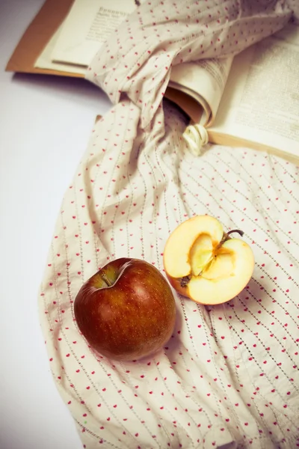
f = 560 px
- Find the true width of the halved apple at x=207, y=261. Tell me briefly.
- Looks like 7.0 centimetres.
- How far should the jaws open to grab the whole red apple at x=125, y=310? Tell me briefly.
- I'd estimate 7.2 centimetres.
